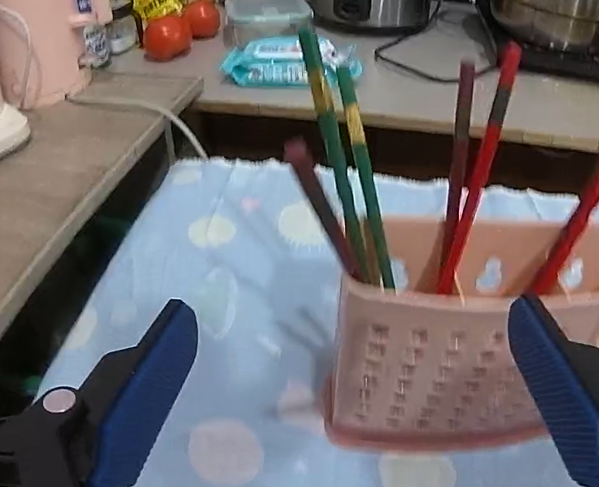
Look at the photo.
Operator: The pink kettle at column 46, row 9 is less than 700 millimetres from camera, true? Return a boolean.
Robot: true
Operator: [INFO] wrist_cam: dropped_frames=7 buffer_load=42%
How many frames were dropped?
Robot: 7 frames
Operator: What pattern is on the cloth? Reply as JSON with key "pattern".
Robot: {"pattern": "polka dots"}
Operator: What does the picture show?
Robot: A gripper reaches over a cloth-covered table toward a pink holder with red and green chopsticks, with a cluttered kitchen counter behind.
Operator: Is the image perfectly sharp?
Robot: No, slightly blurry
